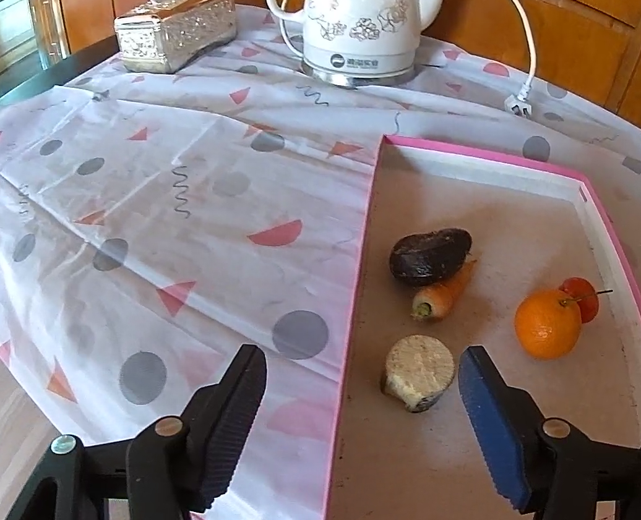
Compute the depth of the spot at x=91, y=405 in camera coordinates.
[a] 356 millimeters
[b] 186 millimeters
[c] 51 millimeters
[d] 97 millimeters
b
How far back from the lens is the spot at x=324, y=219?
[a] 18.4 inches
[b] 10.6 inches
b
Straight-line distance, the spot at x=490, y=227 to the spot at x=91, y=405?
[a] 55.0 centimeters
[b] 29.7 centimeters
b
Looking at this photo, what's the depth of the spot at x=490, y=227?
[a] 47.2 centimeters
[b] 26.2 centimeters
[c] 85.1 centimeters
b
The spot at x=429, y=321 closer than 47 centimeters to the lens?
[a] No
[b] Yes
b
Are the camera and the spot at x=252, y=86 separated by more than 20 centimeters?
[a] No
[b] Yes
b
